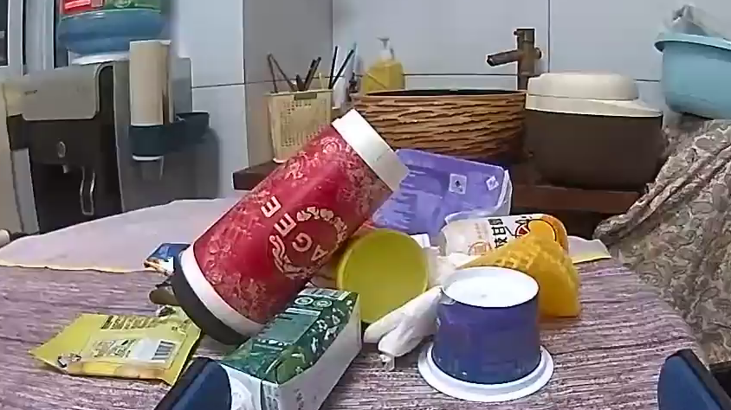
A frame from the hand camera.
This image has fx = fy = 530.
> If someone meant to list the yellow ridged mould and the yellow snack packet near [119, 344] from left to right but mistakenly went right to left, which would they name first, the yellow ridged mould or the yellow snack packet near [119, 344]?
The yellow ridged mould
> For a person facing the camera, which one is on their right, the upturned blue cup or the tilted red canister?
The tilted red canister
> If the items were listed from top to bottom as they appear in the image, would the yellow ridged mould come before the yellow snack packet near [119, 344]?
Yes
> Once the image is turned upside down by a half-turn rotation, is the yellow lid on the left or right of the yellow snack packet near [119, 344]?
Left
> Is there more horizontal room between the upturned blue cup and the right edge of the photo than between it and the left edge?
No
